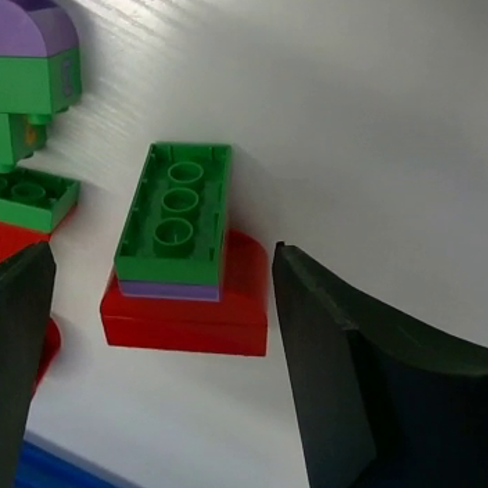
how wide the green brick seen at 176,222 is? about 3.3 centimeters
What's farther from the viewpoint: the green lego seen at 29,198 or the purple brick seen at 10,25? the green lego
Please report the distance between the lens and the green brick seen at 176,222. about 17.8 centimeters
